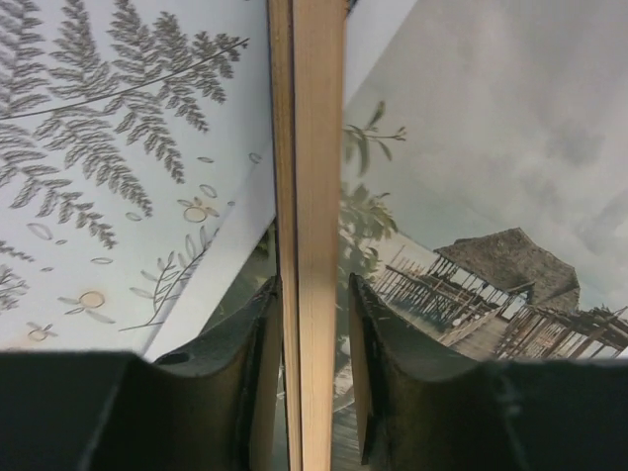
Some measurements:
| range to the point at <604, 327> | 0.240 m |
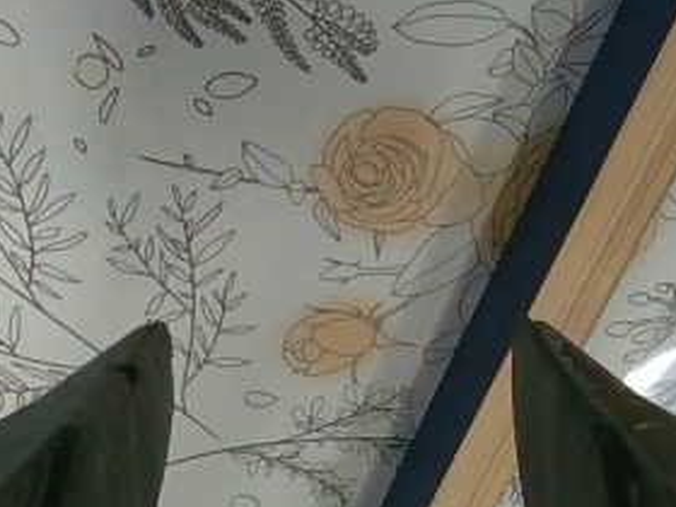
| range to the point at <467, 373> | 0.198 m |
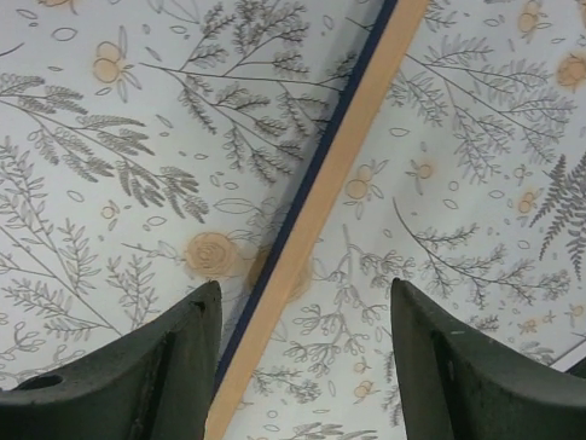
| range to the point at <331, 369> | 0.302 m |
